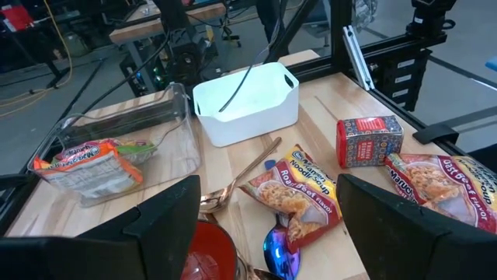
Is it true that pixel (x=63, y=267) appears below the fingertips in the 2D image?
Yes.
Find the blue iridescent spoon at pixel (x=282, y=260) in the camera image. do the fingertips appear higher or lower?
In the camera image, the fingertips appear higher than the blue iridescent spoon at pixel (x=282, y=260).
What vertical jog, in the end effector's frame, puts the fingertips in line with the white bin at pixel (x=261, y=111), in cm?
The gripper's vertical error to the white bin at pixel (x=261, y=111), expressed in its own frame, is 4.8 centimeters down.
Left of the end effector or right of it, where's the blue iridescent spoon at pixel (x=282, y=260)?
From what I can see, right.
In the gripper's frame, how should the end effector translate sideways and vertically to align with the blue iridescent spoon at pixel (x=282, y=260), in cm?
Shift 2.7 centimeters to the right and 17.3 centimeters down.
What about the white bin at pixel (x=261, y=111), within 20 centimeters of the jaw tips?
No
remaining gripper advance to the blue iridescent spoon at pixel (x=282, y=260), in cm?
It's 13.0 centimeters.
